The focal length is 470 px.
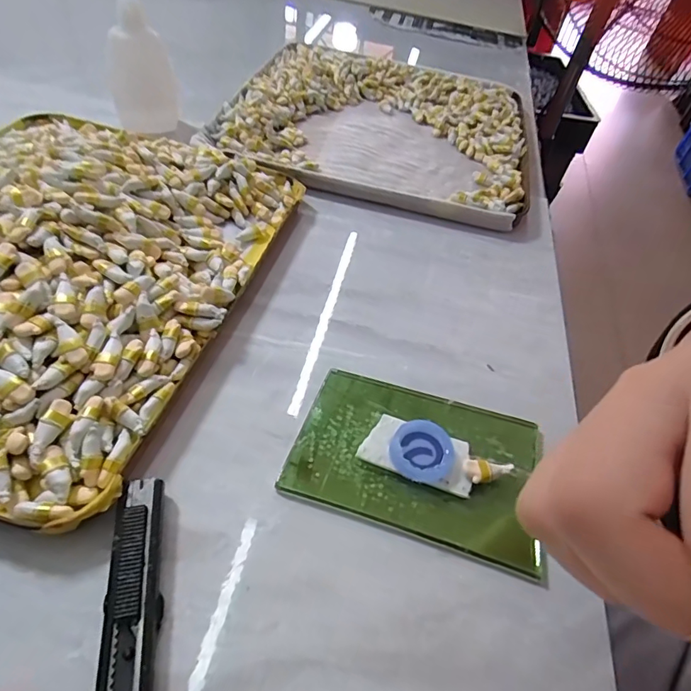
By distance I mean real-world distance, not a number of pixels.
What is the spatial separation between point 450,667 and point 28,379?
18.4 centimetres

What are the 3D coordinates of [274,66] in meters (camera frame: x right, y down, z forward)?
(-0.065, -0.253, 0.425)

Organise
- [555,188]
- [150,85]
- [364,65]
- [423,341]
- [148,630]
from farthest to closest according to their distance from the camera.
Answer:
[555,188] → [364,65] → [150,85] → [423,341] → [148,630]

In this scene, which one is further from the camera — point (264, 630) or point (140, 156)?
point (140, 156)

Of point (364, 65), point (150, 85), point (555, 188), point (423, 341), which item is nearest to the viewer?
point (423, 341)

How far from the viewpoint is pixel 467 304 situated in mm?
277

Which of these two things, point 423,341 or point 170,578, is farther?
point 423,341

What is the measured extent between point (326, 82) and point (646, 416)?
407mm

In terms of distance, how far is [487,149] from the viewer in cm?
38.5

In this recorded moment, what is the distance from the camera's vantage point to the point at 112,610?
147 millimetres

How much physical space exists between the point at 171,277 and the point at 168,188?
0.08 meters

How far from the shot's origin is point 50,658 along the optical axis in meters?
0.14

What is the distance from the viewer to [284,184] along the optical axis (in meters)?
0.31

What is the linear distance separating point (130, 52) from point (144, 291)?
21.2 cm

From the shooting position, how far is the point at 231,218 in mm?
290

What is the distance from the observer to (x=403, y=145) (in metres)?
0.39

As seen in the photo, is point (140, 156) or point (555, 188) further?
point (555, 188)

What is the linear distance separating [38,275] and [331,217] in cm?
17.6

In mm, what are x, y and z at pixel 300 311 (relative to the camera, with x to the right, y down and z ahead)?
(-24, -18, 255)

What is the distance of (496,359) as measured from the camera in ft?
0.82

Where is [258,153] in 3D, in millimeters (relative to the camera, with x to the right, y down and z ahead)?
(-61, -135, 330)

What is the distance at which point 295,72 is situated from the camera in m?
0.41

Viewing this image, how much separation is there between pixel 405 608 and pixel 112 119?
37.2 cm
